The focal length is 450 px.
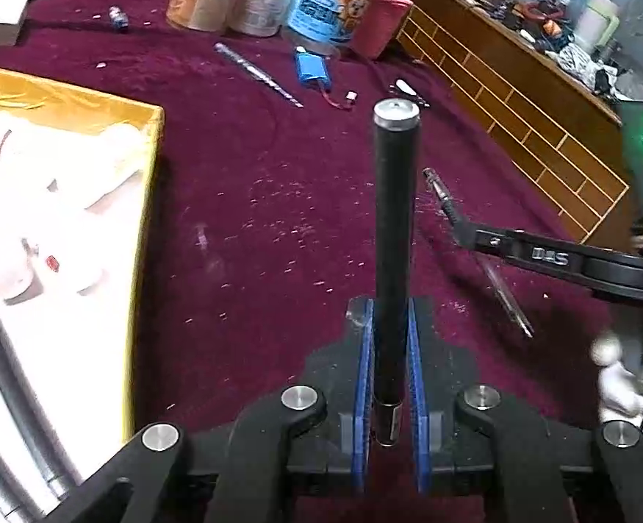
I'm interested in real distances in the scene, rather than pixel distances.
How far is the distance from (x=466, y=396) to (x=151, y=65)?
42.7cm

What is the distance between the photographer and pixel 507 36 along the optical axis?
3.354 ft

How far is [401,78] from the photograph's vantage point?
0.606 meters

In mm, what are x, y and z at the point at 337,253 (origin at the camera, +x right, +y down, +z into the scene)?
(11, -6, 320)

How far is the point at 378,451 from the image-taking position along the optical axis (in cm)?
22.3

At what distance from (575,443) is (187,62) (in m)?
0.466

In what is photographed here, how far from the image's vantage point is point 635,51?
0.901 metres

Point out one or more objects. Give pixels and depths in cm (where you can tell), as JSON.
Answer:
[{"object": "black marker", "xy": [394, 218]}, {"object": "yellow box", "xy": [146, 181], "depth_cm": 23.4}]

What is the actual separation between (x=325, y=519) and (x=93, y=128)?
0.273m

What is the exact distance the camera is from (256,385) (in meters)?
0.226

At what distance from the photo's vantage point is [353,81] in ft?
1.792

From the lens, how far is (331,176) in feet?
1.259

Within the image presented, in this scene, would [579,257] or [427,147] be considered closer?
[579,257]

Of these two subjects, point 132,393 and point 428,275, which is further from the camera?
point 428,275

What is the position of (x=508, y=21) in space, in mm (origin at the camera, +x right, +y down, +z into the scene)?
(532, -689, 1100)

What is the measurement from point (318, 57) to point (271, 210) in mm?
287

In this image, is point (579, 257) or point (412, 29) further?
point (412, 29)

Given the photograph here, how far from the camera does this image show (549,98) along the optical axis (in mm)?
966
